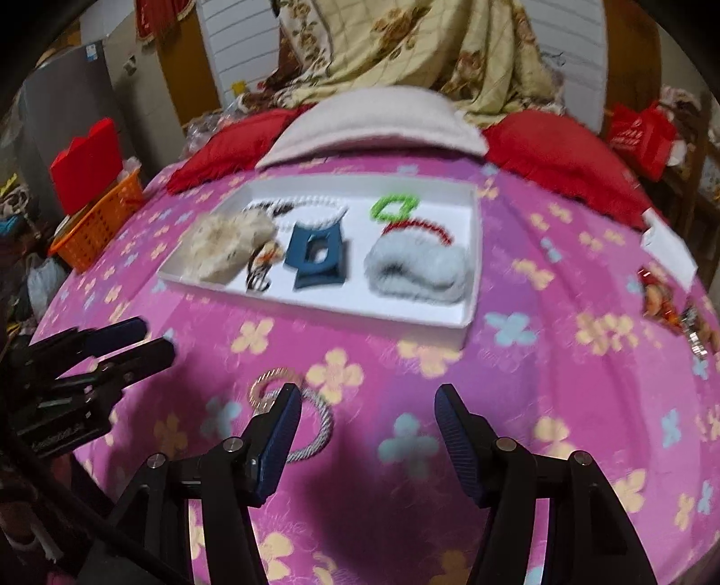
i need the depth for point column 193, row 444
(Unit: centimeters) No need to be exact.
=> 17cm
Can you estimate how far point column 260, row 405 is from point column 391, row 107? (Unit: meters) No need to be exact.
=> 0.49m
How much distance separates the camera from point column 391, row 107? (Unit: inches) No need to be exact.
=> 15in
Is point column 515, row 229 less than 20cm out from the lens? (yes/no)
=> no
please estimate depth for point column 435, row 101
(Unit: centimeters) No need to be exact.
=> 40cm
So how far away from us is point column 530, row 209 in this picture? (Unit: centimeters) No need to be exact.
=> 29cm
